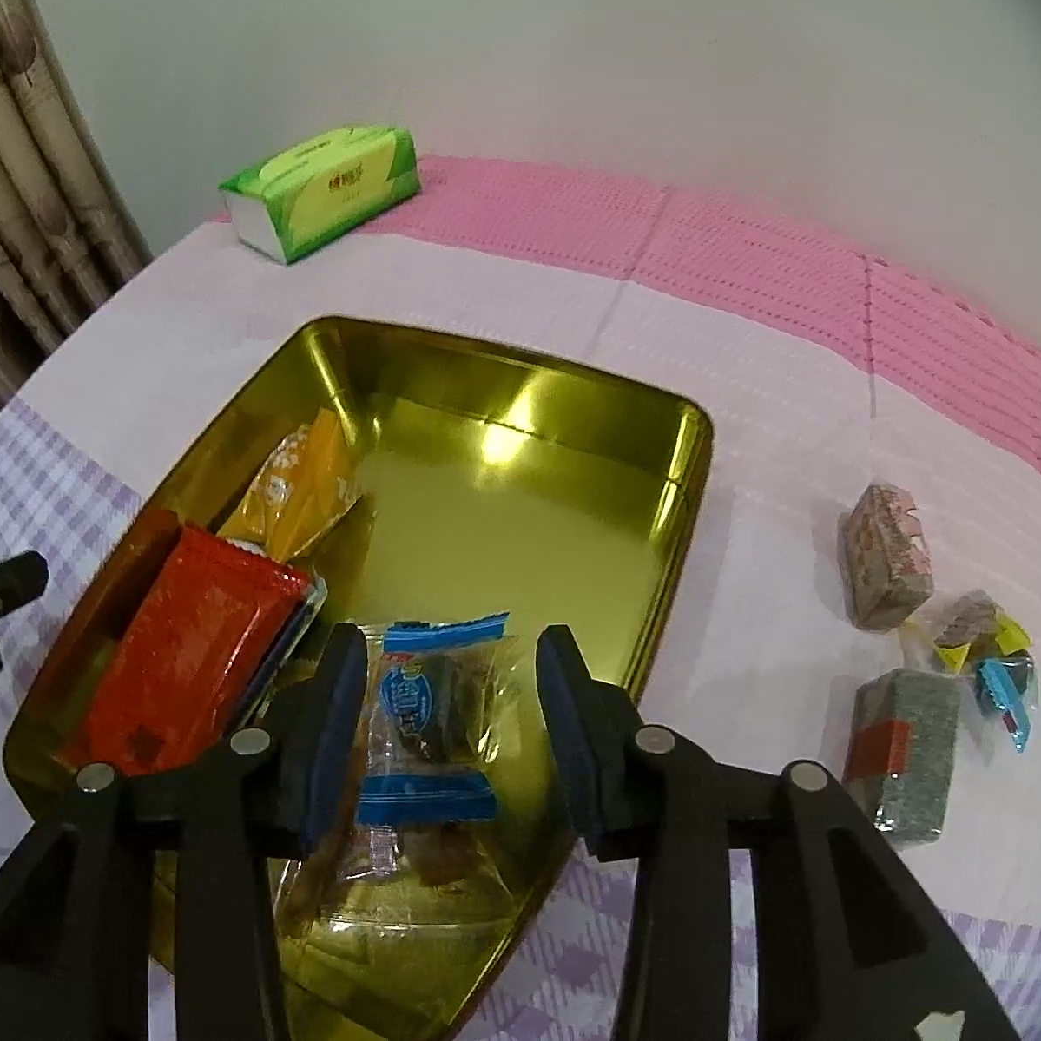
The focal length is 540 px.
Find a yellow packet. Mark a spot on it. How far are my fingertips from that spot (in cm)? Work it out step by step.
Where the fingertips would meet: pixel (452, 649), depth ≈ 12.9 cm
Yellow packet: pixel (301, 490), depth ≈ 19.0 cm
Forward = object depth - fingertip depth = 19.0 - 12.9 = 6.1 cm
Right of the fingertips ≈ -5.4 cm
Down from the fingertips ≈ -4.1 cm
Distance = √(forward² + right² + down²) = √(6.1² + (-5.4)² + (-4.1)²) = 9.1 cm
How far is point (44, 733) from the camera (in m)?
0.146
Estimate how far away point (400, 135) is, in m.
0.344
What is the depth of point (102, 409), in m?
0.301
